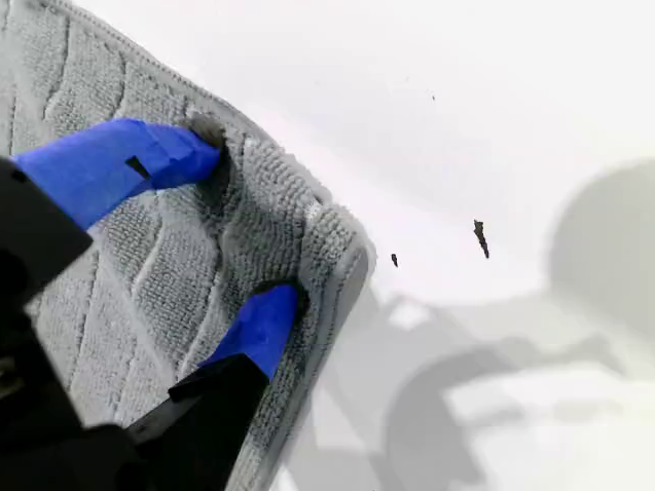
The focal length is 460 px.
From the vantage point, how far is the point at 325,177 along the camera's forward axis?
130 millimetres

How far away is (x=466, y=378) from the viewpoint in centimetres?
12.3

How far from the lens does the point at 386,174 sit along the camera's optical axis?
4.78 inches

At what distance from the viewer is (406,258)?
0.404ft

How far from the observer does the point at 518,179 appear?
10.6 cm

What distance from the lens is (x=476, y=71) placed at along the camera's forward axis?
104mm

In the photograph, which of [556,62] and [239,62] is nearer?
[556,62]

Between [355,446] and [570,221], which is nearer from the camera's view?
[570,221]

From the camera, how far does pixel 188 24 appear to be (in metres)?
0.14

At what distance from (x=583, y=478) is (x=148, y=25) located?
179mm

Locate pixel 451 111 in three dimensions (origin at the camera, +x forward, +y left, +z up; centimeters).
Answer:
(10.9, -2.9, 3.2)

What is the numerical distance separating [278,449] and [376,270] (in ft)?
0.26

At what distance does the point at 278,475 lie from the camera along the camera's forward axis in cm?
16.5

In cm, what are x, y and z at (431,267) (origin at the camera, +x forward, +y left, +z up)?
(12.0, -2.7, -0.6)

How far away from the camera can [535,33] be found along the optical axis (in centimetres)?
9.7

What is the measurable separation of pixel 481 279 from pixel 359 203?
3.8 centimetres

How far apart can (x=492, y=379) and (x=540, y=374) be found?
0.038 feet

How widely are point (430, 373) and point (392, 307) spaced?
2.1 cm

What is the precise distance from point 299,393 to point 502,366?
0.216 feet

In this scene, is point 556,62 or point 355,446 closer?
point 556,62

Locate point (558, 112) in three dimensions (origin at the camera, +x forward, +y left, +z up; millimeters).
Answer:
(99, -49, 28)
